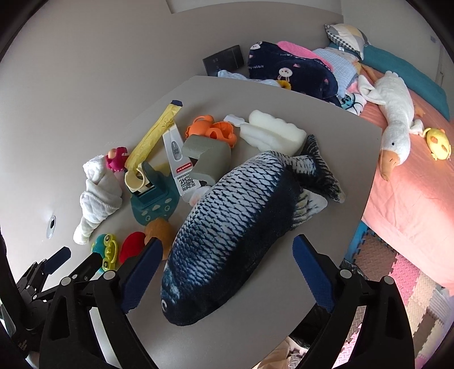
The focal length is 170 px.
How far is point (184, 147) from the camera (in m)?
0.21
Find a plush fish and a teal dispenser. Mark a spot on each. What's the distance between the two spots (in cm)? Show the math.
Plush fish: pixel (235, 221), depth ≈ 12.5 cm
Teal dispenser: pixel (150, 196), depth ≈ 21.5 cm
Gap across the image ≈ 10.8 cm
Depth gap = 21.5 - 12.5 = 9.0 cm
Straight-line distance = √(gap across the image² + depth gap²) = √(10.8² + 9.0²) = 14.1 cm
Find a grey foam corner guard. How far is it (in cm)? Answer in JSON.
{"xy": [207, 159], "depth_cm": 19.1}
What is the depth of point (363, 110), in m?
0.57
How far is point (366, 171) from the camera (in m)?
0.17
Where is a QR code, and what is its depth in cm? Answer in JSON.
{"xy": [187, 183], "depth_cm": 19.3}
